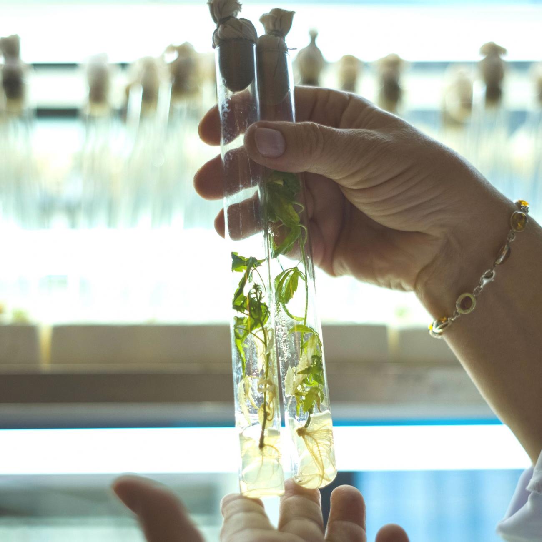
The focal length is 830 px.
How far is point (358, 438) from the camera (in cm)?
48.6
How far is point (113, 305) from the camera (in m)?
0.488
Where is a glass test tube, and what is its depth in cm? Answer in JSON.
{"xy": [248, 277], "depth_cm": 32.7}
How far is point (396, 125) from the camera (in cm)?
37.8
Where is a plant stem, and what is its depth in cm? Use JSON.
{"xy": [265, 387], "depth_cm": 32.4}
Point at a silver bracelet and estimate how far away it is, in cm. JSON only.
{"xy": [487, 276], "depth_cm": 39.9}
